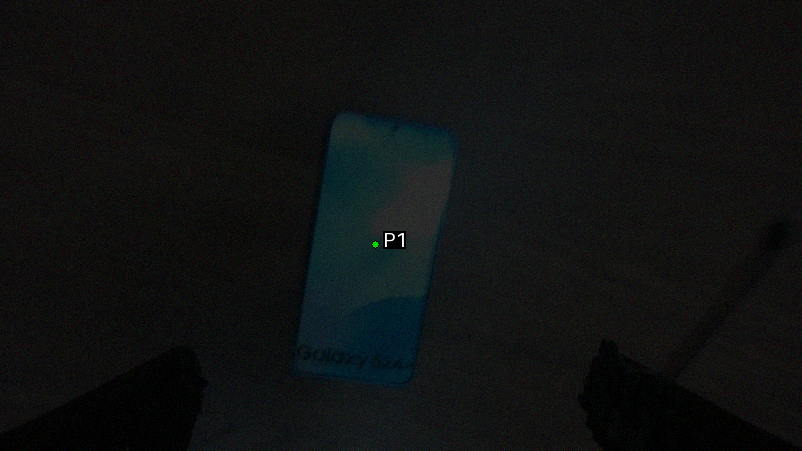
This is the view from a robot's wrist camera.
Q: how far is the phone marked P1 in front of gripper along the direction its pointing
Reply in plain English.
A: Measured along the approach axis, the fingertips are short of the phone marked P1 by 5.7 inches.
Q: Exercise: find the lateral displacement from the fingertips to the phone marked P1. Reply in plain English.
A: The lateral move that lines the hand up with the phone marked P1 is 0.6 inches to the left.
